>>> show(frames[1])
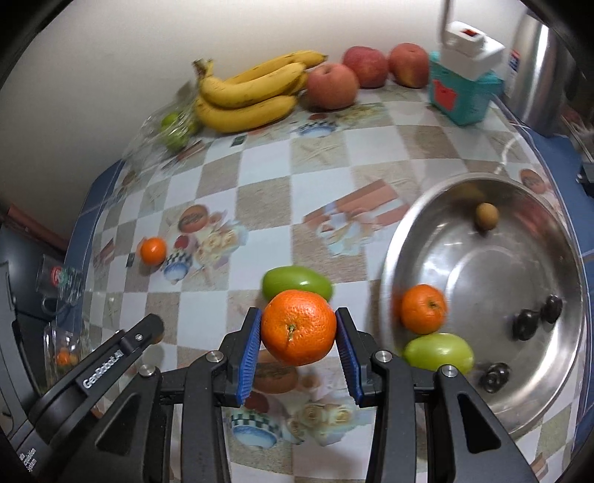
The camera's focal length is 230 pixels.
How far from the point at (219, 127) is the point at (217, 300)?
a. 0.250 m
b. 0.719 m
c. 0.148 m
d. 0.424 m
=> a.
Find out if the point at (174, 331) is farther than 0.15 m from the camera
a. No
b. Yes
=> b.
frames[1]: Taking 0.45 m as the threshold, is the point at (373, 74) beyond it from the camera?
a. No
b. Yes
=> a.
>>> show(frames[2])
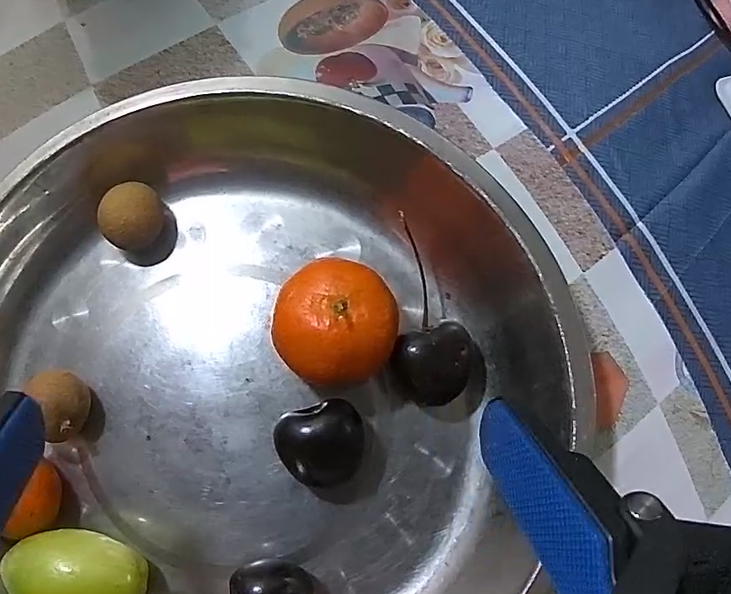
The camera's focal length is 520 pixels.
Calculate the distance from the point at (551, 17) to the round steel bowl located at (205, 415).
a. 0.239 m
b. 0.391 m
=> a.
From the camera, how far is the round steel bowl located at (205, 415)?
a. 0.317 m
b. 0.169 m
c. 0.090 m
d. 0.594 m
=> b.
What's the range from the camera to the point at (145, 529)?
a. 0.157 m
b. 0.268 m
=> a.
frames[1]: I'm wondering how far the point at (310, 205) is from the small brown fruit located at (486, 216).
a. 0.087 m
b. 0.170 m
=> b.
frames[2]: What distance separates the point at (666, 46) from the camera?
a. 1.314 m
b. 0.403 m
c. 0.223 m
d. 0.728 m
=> c.
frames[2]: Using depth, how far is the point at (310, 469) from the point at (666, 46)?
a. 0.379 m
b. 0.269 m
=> b.
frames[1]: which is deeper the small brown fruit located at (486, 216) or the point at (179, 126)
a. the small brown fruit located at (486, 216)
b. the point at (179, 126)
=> b.
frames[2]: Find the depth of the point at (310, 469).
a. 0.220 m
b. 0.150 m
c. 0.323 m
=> b.
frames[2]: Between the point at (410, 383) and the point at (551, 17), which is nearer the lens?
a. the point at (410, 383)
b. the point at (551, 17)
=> a.
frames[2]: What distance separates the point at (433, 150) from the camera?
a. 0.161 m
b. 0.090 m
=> a.
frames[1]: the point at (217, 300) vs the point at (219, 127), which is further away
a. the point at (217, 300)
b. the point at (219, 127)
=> b.
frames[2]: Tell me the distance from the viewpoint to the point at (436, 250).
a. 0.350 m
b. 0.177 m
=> b.
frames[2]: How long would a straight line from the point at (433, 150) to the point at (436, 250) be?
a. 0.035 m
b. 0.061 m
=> a.
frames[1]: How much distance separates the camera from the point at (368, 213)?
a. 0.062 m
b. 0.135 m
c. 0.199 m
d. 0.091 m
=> c.
